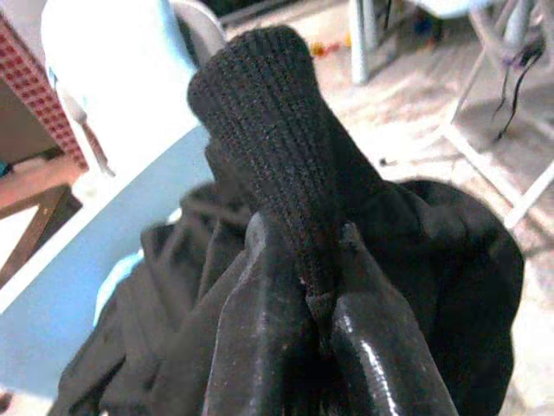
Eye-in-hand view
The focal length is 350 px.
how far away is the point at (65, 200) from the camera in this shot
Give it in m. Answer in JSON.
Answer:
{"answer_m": 0.889}
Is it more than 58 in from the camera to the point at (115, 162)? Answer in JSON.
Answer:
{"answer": false}
